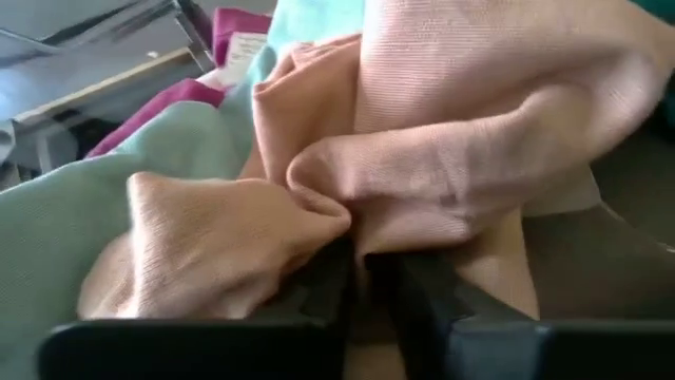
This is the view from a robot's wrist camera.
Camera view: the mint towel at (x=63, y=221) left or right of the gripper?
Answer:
Left!
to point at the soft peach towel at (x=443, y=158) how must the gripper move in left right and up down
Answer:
Approximately 0.5 inches to the right and 1.4 inches up.
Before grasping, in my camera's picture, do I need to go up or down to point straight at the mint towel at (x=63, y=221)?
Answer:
Shift up, then it points at the mint towel at (x=63, y=221).
